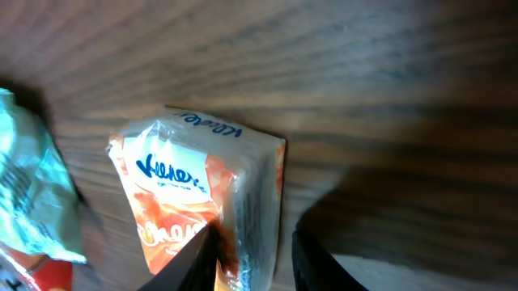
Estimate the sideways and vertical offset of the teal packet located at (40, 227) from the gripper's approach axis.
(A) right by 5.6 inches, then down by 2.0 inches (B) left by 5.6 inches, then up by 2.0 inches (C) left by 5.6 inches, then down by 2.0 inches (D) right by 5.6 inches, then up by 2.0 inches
(C)
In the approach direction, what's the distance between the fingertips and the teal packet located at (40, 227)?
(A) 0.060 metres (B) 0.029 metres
(A)
